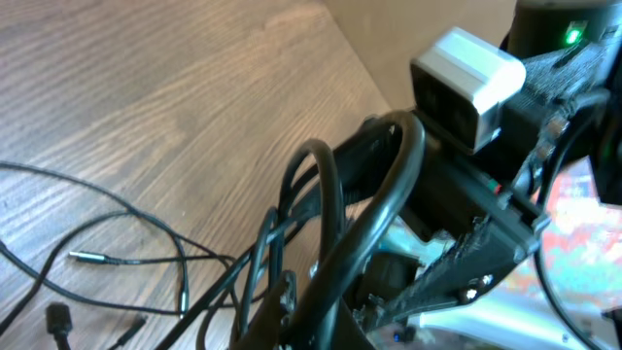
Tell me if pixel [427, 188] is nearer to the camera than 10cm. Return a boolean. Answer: false
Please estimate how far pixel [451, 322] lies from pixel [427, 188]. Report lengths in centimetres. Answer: ~24.5cm
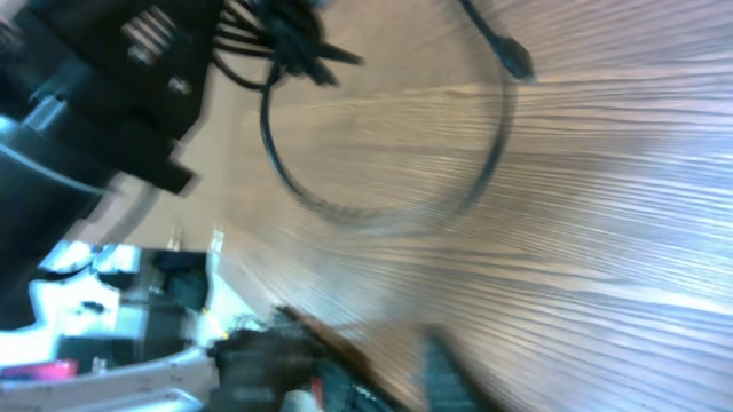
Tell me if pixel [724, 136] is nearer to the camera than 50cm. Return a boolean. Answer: true
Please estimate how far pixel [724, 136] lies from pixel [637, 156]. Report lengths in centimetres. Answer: ~4.7cm
